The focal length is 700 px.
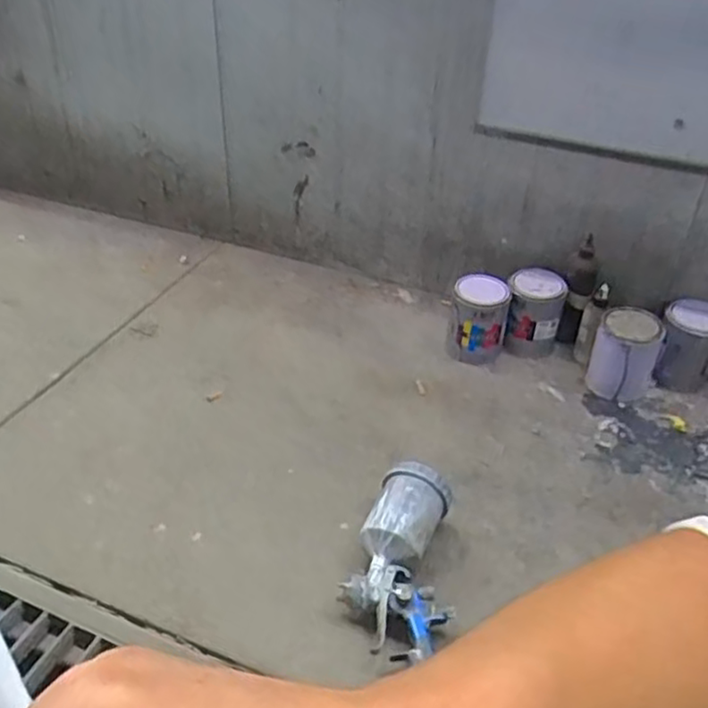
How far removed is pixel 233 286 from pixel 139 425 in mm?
417

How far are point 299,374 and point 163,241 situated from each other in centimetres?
62.6

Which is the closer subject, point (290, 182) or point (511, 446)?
point (511, 446)

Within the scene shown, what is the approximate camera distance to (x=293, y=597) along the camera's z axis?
0.932 metres

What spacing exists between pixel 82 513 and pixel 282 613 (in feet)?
1.115

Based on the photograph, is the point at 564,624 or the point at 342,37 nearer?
the point at 564,624

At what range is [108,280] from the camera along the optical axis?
150.8 centimetres

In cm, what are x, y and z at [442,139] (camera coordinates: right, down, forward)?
(16.9, -41.2, 134.1)

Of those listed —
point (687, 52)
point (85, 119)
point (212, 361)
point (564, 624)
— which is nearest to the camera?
point (564, 624)

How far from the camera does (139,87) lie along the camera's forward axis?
151.2 centimetres

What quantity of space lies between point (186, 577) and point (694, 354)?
2.989ft

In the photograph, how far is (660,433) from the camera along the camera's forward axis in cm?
118.1

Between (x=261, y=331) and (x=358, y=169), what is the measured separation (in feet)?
1.394

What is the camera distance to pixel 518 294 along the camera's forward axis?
1.275m

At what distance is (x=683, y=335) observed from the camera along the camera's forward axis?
121.3 centimetres

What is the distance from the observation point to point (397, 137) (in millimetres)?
1390

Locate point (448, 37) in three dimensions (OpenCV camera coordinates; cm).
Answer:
(16.4, -55.1, 122.0)

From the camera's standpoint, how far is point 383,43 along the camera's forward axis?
1.293 m

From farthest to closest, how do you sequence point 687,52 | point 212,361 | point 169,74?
point 169,74 → point 212,361 → point 687,52

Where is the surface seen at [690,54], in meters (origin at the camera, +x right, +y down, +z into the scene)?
(0.497, -0.443, 1.034)

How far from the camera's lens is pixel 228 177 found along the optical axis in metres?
1.561

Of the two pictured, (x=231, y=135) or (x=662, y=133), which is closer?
(x=662, y=133)

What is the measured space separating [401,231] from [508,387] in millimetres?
411
